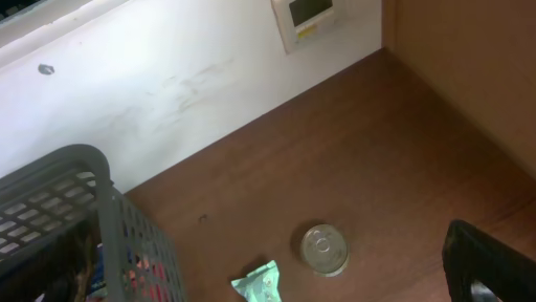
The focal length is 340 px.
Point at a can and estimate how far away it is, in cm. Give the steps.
Location: (322, 246)
Endpoints: (307, 232), (343, 268)
Size in the image = sqrt((343 - 307)^2 + (268 - 232)^2) = 51 px
True size ≈ 7.6 cm
Depth = focal length * true size / size in the image = 340 * 7.6 / 51 = 50.7 cm
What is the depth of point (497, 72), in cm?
50.6
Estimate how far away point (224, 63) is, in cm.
59.9
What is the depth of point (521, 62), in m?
0.46
